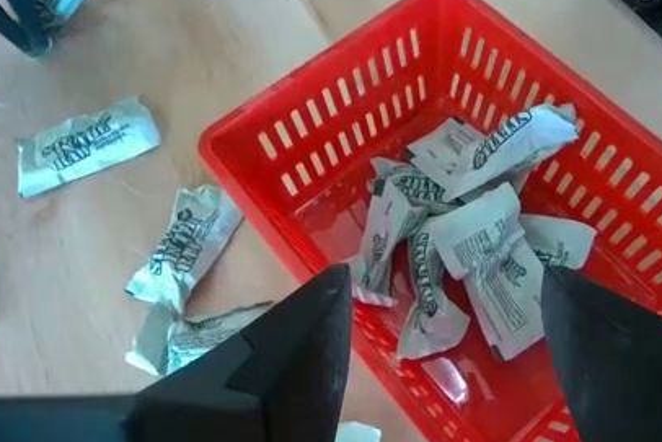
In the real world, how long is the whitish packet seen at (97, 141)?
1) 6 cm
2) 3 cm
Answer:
1) 6 cm
